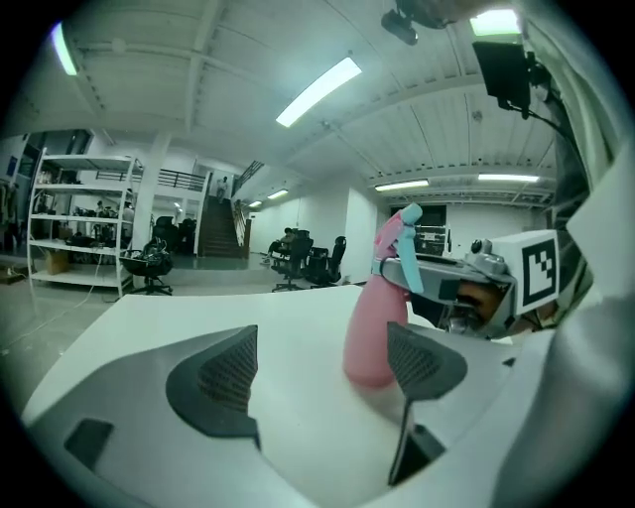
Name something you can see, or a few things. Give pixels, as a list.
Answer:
- bottle (376, 327)

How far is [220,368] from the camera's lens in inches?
1.84

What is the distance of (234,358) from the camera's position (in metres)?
0.056

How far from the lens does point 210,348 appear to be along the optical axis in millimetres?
47
